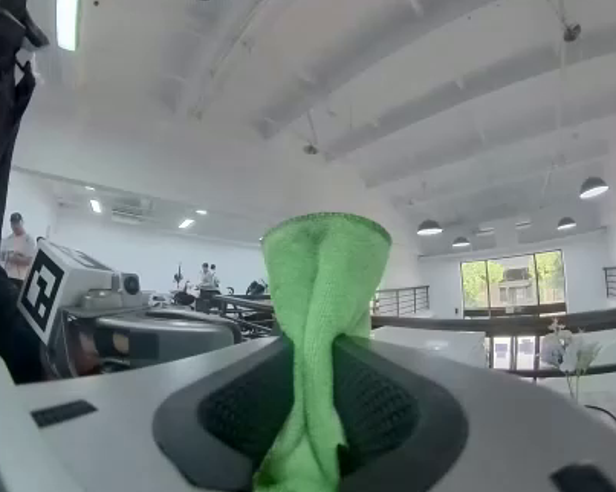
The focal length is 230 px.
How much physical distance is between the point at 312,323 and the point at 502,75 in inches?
155.57

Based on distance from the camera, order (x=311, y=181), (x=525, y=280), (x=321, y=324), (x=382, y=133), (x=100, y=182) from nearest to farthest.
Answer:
1. (x=321, y=324)
2. (x=100, y=182)
3. (x=382, y=133)
4. (x=311, y=181)
5. (x=525, y=280)

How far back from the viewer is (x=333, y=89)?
250.0 centimetres

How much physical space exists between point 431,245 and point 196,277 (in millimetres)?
6373

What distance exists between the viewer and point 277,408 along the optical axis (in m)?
0.092

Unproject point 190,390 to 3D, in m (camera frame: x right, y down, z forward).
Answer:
(-0.035, 0.044, 0.060)

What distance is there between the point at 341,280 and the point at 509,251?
7053 millimetres

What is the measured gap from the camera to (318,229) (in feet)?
0.363

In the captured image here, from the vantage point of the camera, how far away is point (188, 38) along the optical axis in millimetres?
1740

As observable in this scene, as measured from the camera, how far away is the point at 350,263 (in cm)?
10.8

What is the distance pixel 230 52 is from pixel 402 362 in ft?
9.165

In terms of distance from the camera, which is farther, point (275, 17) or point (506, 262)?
point (506, 262)

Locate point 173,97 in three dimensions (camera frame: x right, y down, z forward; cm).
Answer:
(-189.1, -203.1, 256.0)

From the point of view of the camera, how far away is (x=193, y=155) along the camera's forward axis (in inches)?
117.19

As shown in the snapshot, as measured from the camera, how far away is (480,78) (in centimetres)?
223.4

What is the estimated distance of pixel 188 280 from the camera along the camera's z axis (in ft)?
15.664

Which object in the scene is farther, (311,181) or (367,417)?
(311,181)

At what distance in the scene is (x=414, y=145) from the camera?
373.1 centimetres

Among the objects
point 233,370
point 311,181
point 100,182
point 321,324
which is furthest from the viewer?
point 311,181

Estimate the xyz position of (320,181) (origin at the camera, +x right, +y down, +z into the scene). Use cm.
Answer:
(23.3, -124.0, 427.6)

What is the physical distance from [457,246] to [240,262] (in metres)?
5.869

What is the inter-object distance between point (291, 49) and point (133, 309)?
9.514ft

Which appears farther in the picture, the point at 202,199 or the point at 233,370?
the point at 202,199
